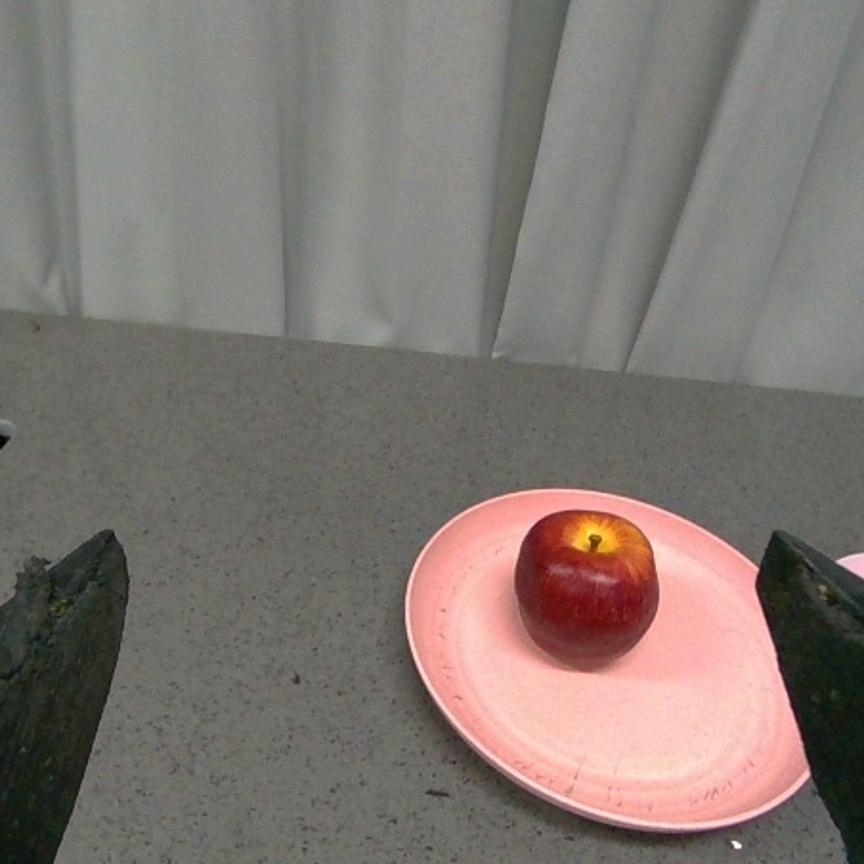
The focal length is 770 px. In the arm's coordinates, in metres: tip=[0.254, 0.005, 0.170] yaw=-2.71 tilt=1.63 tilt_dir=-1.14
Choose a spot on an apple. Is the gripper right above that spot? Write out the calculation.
Apple: at (585, 566)
Spot straight below the gripper: below the picture
Offset right in the picture ≈ 0.108 m
Offset up in the picture ≈ 0.235 m
Picture right, in the arm's axes = (cos(yaw), sin(yaw)) = (cos(-2.71), sin(-2.71)) = (-0.908, -0.418)
Picture up, in the arm's axes = (-sin(yaw), cos(yaw)) = (0.418, -0.908)
Move = offset right · picture right + offset up · picture up = 0.108 · (-0.908, -0.418) + 0.235 · (0.418, -0.908) = (0.000, -0.259) m
Goal = tip + move = (0.254, 0.005) + (0.000, -0.259) = (0.254, -0.254) m
Distance to move = √(0.000² + (-0.259)²) = 0.259 m
Lined up (within 0.02 m)? 0.259 ≥ 0.02, so no
